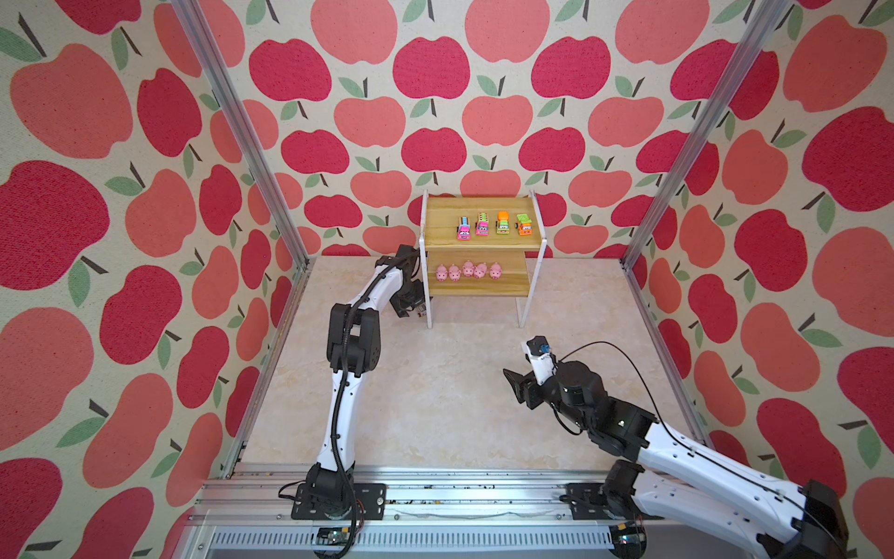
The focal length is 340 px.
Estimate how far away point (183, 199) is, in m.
0.72
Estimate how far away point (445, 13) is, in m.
0.75
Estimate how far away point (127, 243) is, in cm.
58.6
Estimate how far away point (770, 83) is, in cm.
72.2
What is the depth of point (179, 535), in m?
0.72
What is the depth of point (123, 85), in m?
0.57
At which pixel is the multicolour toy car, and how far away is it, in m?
(524, 224), 0.812 m
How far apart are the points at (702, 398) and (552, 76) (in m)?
0.92
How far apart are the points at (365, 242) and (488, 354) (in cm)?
58.9
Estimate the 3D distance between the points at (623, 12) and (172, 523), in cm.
144.3
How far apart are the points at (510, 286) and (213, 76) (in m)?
0.87
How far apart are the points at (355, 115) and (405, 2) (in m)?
0.27
